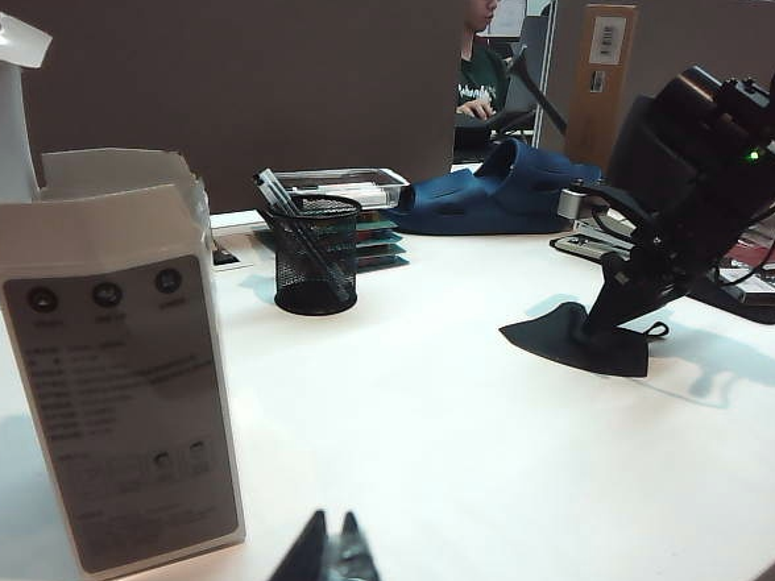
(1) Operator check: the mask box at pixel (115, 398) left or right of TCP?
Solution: left
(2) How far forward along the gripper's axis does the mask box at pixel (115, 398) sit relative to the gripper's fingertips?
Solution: 13.5 cm
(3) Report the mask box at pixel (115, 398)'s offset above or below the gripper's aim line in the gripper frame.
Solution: down: 8.2 cm
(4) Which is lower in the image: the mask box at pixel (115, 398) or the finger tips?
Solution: the finger tips
